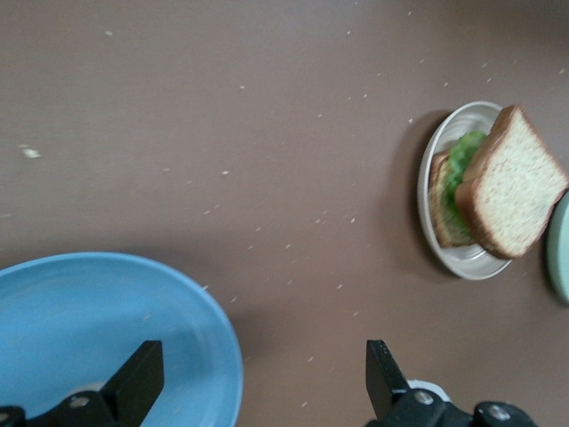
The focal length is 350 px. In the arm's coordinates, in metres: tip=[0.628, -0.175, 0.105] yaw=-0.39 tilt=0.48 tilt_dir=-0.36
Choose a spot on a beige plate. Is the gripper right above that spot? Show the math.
Beige plate: pixel (471, 262)
Where the gripper would land: (212, 296)
Gap right in the image ≈ 0.307 m
Gap up in the image ≈ -0.012 m, after correcting for the viewing angle (in raw pixels, the point is above the landing spot)
Image right, in the arm's axes = (cos(yaw), sin(yaw)) = (cos(-0.39), sin(-0.39)) = (0.925, -0.380)
Image up, in the arm's axes = (-sin(yaw), cos(yaw)) = (0.380, 0.925)
Move = gap right * image right + gap up * image up = 0.307 * (0.925, -0.380) + (-0.012) * (0.380, 0.925) = (0.279, -0.128) m
New position = tip + move = (0.628, -0.175) + (0.279, -0.128) = (0.907, -0.303) m
Distance to move = sqrt(0.279^2 + (-0.128)^2) = 0.307 m
Lined up (within 0.02 m)? 0.307 >= 0.02, so no
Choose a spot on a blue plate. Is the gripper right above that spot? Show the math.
Blue plate: pixel (77, 311)
Where the gripper would land: (212, 296)
Gap right in the image ≈ -0.084 m
Gap up in the image ≈ 0.000 m
Image right, in the arm's axes = (cos(yaw), sin(yaw)) = (cos(-0.39), sin(-0.39)) = (0.925, -0.380)
Image up, in the arm's axes = (-sin(yaw), cos(yaw)) = (0.380, 0.925)
Move = gap right * image right + gap up * image up = -0.084 * (0.925, -0.380) + 0.000 * (0.380, 0.925) = (-0.078, 0.032) m
New position = tip + move = (0.628, -0.175) + (-0.078, 0.032) = (0.550, -0.143) m
Distance to move = sqrt((-0.078)^2 + 0.032^2) = 0.084 m
Lined up (within 0.02 m)? 0.084 >= 0.02, so no
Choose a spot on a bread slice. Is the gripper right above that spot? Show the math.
Bread slice: pixel (514, 182)
Where the gripper would land: (212, 296)
Gap right in the image ≈ 0.300 m
Gap up in the image ≈ 0.079 m
Image right, in the arm's axes = (cos(yaw), sin(yaw)) = (cos(-0.39), sin(-0.39)) = (0.925, -0.380)
Image up, in the arm's axes = (-sin(yaw), cos(yaw)) = (0.380, 0.925)
Move = gap right * image right + gap up * image up = 0.300 * (0.925, -0.380) + 0.079 * (0.380, 0.925) = (0.308, -0.041) m
New position = tip + move = (0.628, -0.175) + (0.308, -0.041) = (0.936, -0.216) m
Distance to move = sqrt(0.308^2 + (-0.041)^2) = 0.311 m
Lined up (within 0.02 m)? 0.311 >= 0.02, so no
